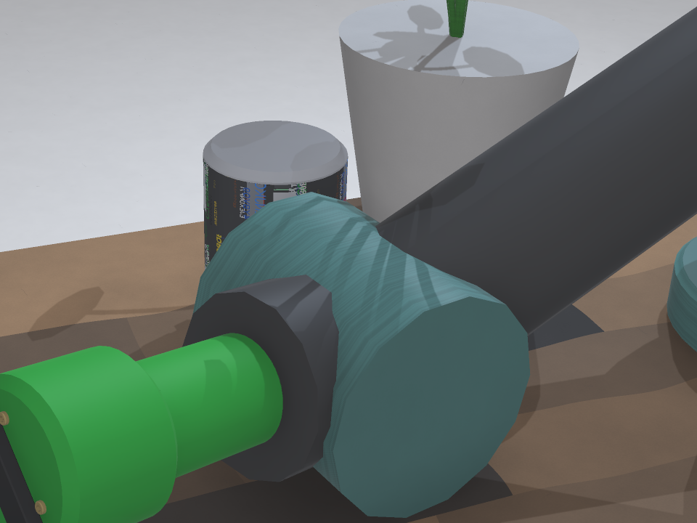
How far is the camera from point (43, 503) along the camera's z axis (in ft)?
1.457

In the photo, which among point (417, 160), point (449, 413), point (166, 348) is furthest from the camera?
point (417, 160)

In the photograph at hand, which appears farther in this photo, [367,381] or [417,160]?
[417,160]

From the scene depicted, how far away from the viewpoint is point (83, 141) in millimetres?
2842

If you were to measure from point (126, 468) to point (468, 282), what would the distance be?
0.182 metres

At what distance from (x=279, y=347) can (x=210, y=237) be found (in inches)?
5.94

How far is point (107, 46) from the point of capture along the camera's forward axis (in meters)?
3.395

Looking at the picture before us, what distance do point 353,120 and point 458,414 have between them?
264 millimetres

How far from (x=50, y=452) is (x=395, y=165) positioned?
0.359 m

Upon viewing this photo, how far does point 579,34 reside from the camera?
3.646 meters

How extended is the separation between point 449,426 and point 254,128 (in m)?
0.204

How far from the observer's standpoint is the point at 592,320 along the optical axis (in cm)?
72.8

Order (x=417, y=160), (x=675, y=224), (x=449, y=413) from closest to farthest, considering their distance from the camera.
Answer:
(x=449, y=413), (x=675, y=224), (x=417, y=160)

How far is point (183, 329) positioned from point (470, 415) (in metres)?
0.202

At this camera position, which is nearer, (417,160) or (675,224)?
(675,224)

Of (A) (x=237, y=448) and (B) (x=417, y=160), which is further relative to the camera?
(B) (x=417, y=160)

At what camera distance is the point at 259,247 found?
57.9cm

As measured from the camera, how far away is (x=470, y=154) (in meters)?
0.731

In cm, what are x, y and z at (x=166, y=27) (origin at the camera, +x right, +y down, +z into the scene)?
(-50.5, -65.0, 355.6)

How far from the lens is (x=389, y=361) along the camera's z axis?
51.7 cm

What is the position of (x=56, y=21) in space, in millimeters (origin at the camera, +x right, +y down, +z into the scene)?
(-812, -667, 3562)

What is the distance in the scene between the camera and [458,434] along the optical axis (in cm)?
56.4

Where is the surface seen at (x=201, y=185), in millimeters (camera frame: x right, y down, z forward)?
(-306, -158, 2666)
